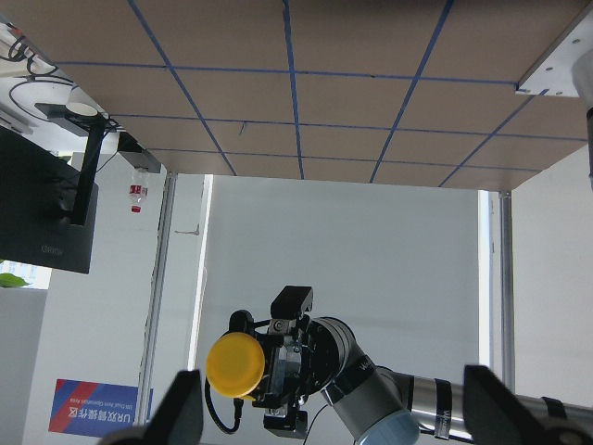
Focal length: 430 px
From where the picture was taken, the spot at pixel x=435, y=299 is about 2.59 metres away.
Of the spot at pixel x=351, y=150 and the spot at pixel x=361, y=311, the one in front from the camera's view is the spot at pixel x=351, y=150.
In the depth comparison of the spot at pixel x=113, y=132 and the spot at pixel x=427, y=104, the closer one is the spot at pixel x=427, y=104.
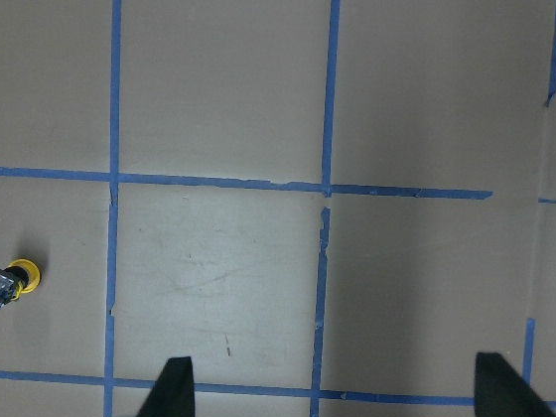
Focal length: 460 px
From where the picture was taken, the spot at pixel x=327, y=228 is about 0.52 metres away.
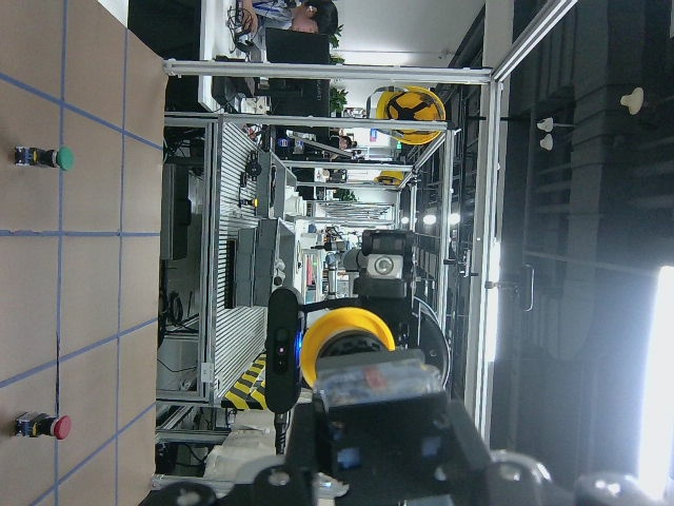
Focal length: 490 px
From where the picture was taken, the spot at pixel x=96, y=156 is about 1.04 metres away.
